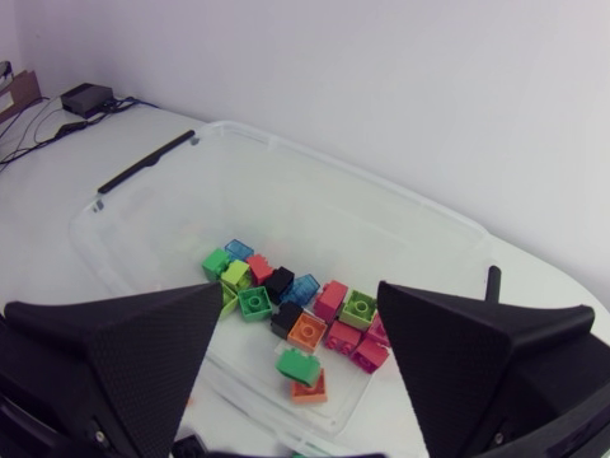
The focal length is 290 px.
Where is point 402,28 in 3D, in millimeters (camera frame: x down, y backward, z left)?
(-285, -325, -141)

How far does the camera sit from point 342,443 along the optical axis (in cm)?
22.9

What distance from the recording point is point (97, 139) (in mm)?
553

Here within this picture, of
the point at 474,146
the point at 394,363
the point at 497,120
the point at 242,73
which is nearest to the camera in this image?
the point at 394,363

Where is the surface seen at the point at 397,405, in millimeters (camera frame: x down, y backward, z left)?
(191, -259, -98)

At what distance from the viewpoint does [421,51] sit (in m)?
0.335

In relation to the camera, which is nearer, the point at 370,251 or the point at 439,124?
the point at 370,251

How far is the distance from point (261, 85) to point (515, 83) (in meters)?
0.446

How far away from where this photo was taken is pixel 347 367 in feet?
0.941

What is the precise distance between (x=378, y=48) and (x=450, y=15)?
12.6 cm

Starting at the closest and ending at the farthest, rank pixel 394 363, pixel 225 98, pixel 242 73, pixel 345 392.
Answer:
pixel 345 392, pixel 394 363, pixel 242 73, pixel 225 98

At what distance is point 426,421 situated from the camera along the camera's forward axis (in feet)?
0.220

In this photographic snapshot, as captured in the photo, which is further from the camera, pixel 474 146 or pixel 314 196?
pixel 474 146

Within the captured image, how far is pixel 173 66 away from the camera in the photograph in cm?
56.0

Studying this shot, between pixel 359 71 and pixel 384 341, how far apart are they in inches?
15.17

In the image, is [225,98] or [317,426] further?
[225,98]

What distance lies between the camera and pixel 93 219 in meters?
0.178

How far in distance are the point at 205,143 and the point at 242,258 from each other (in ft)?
0.471

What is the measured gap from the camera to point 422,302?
7.5cm

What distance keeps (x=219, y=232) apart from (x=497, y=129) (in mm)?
426

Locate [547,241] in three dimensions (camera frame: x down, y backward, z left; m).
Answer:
(0.030, -0.407, -0.460)

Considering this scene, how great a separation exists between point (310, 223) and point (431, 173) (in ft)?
0.960

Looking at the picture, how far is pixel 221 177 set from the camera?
294 mm
